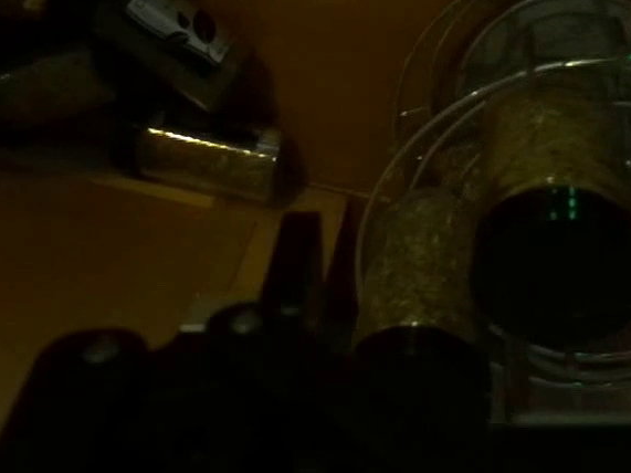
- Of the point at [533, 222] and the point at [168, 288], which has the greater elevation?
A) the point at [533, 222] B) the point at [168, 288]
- A)
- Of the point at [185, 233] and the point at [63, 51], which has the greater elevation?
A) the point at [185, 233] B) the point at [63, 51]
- A)
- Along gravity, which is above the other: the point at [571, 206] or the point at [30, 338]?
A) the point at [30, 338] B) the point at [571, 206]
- B)
